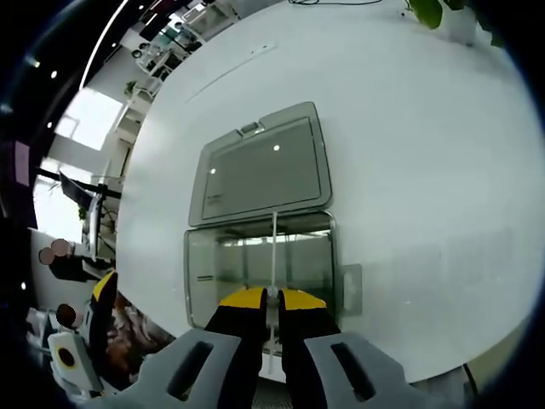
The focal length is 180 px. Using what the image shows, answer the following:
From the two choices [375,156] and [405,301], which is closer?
[405,301]

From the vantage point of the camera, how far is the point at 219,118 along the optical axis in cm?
27.9

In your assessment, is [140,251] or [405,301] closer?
[405,301]

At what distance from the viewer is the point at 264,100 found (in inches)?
9.30

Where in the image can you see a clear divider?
[274, 255]

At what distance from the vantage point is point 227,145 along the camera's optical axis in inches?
8.29

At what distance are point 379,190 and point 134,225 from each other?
0.556 metres

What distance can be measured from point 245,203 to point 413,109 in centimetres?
21.3

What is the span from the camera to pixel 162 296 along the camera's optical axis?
0.885 ft

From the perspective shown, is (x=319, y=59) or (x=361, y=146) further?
(x=319, y=59)

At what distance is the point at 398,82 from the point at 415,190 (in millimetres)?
145

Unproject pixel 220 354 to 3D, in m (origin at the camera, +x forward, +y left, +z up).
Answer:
(0.047, 0.019, -0.053)

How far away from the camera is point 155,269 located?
0.295 meters

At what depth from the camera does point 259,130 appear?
0.189 meters

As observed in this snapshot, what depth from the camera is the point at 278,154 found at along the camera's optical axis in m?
0.170

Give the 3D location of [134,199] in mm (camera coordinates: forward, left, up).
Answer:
(431, 421, 26)

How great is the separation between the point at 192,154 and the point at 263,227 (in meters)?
0.224

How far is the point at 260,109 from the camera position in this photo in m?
0.235
